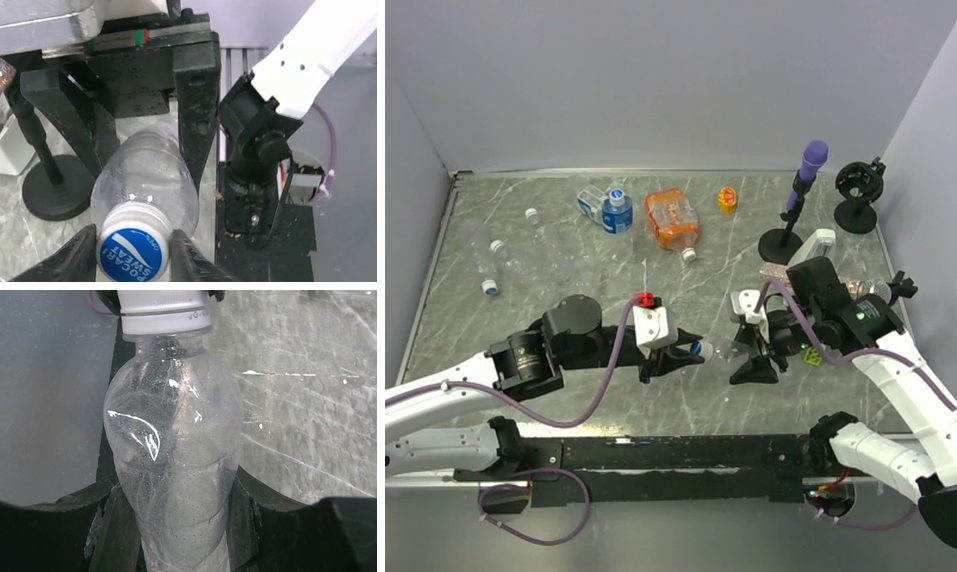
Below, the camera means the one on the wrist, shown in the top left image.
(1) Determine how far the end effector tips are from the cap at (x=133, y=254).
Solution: 13 mm
